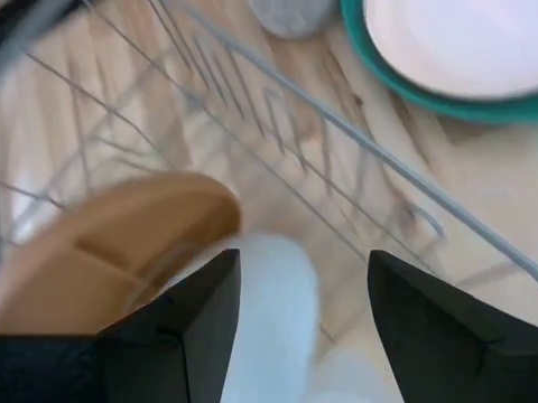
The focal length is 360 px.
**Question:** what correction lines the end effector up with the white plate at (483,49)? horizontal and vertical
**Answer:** right: 6.9 inches, then up: 2.9 inches

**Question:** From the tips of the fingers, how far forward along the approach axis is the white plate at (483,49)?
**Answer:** 9.0 inches

